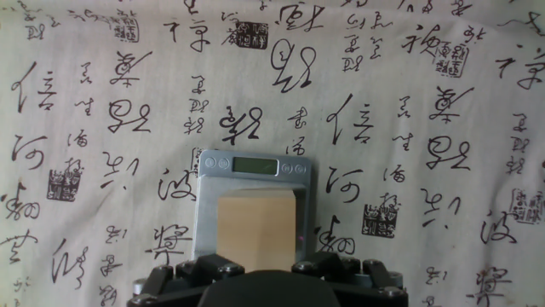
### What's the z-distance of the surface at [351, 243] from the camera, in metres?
0.366 metres

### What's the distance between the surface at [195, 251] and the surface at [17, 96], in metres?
0.228 metres

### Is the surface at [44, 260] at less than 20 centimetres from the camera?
Nope

